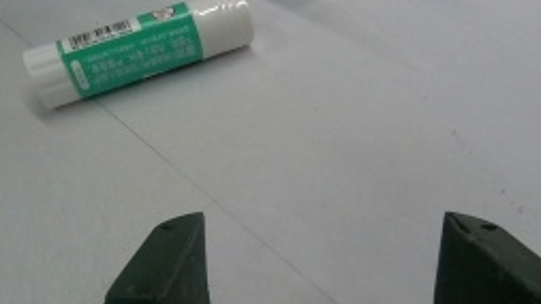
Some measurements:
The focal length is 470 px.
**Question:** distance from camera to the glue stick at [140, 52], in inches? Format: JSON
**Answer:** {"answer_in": 8}

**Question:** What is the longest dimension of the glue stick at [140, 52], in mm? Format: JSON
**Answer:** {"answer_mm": 97}

